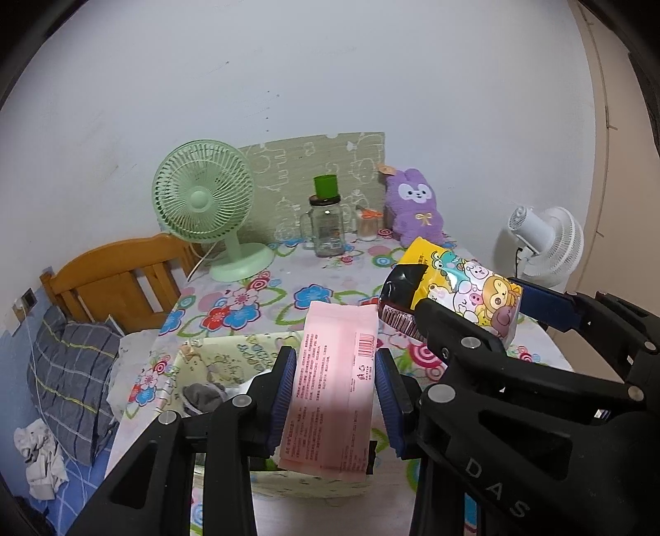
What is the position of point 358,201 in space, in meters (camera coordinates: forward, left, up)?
(0.673, -0.071, 0.241)

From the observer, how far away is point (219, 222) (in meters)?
0.446

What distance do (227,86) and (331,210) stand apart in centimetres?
43.9

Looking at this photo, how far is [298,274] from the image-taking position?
546 millimetres

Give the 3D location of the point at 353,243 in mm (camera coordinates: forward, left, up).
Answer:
(657, -56, 118)

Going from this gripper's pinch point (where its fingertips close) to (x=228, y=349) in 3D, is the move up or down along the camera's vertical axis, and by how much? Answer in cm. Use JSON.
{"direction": "down", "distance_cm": 3.3}

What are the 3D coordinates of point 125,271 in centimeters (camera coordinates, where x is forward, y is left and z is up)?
(65.0, 70.2, 5.8)

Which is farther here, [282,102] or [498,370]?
[282,102]

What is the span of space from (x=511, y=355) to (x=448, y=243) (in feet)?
1.235

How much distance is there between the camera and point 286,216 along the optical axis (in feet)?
2.220

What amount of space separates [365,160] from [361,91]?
19.6 centimetres

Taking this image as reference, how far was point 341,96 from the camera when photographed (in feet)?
1.663

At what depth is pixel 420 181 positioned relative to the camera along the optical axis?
0.602 m

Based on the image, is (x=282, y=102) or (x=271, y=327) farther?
(x=282, y=102)

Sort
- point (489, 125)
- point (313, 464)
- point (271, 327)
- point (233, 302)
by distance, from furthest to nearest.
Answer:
point (489, 125) > point (233, 302) > point (271, 327) > point (313, 464)

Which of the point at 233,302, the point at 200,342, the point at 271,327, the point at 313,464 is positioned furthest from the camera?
the point at 233,302

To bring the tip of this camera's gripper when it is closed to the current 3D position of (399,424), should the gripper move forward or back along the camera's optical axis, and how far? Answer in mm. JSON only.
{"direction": "back", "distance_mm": 63}

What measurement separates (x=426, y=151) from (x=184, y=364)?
0.734 meters

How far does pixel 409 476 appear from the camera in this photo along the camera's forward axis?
19.9 cm

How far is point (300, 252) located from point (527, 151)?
2.822 ft

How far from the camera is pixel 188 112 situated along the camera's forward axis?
1.528 feet

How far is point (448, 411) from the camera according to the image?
5.2 cm

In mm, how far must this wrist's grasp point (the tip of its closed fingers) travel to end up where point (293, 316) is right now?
310

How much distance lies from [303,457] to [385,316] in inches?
3.30

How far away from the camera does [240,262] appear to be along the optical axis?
0.578 metres

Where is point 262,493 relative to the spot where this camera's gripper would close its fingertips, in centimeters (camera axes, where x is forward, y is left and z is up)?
(3.8, 6.3, -15.2)

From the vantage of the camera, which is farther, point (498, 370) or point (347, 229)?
point (347, 229)
